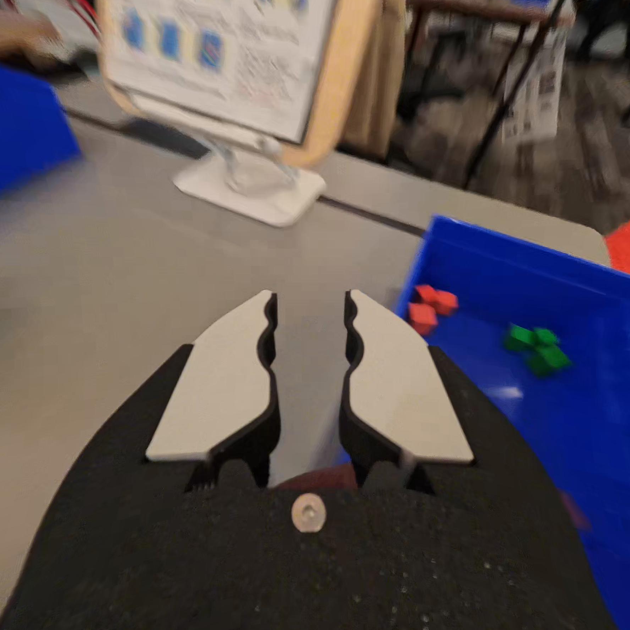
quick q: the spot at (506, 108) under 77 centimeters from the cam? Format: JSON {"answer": false}
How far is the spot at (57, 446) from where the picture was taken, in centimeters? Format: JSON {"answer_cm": 24.8}
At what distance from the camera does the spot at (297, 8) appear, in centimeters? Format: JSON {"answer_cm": 28.7}
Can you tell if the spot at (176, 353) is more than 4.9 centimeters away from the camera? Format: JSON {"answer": true}
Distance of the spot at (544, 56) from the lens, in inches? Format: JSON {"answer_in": 61.4}
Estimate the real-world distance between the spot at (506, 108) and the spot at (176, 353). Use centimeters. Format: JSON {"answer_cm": 173.8}
